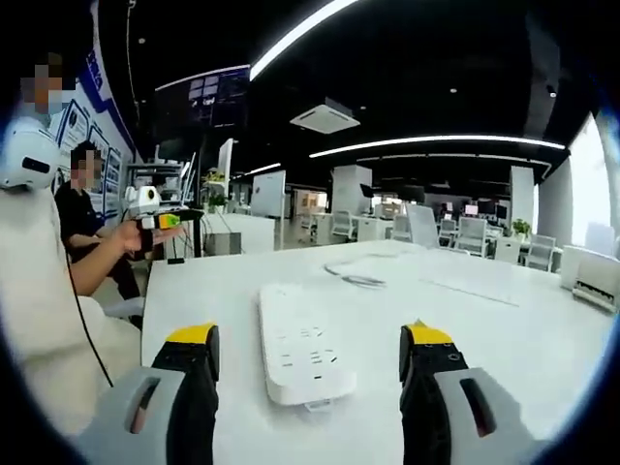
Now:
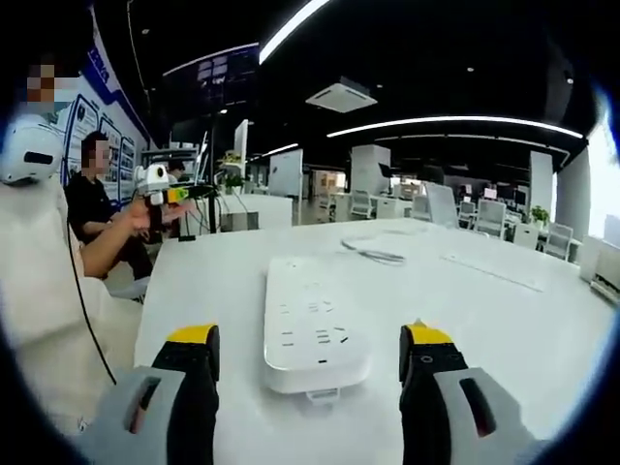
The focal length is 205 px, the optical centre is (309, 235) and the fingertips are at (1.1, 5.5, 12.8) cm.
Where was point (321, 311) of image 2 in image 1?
[312, 336]
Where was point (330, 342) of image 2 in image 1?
[322, 362]
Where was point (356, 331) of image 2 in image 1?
[343, 353]
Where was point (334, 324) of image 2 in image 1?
[324, 346]
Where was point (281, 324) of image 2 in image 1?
[278, 347]
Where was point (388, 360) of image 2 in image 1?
[373, 376]
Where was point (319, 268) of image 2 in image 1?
[306, 296]
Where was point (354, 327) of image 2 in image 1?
[341, 349]
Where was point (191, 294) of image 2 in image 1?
[188, 317]
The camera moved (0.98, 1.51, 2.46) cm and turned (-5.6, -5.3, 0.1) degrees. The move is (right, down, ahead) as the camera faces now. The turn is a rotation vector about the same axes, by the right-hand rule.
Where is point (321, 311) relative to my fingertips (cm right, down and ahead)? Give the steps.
Match in image 1: (312, 336)
Lens distortion: too large to triangulate
Estimated depth ~ 16.3 cm
Right of the camera ~ 1.0 cm
Down from the camera ~ 6.3 cm
Offset = (right, down, depth) - fingertips = (1.0, 6.3, 16.3) - (1.1, 5.5, 12.8) = (-0.1, 0.8, 3.5) cm
Between the fingers? no
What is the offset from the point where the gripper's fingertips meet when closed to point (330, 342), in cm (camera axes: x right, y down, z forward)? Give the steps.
Match in image 1: (322, 362)
Lens distortion: significant, but it mostly cancels in the depth
Corrected for the turn = (322, 362) rotated by (5.6, 5.3, -0.1) degrees = (340, 337)
Shift in x = 340 - 330 = 10 px
Pixels from centre = 340 - 309 = 31 px
Depth = (focal length * move right - pixels from centre * move ahead) / shift = (205 * 0.98 - 31 * 2.46) / 10 = (200.9 - 76.26) / 10 = 124.64 / 10 = 12.5 cm
Right of the camera ~ 1.4 cm
Down from the camera ~ 7.3 cm
Offset = (right, down, depth) - fingertips = (1.4, 7.3, 12.5) - (1.1, 5.5, 12.8) = (0.3, 1.8, -0.3) cm
Between the fingers? maybe
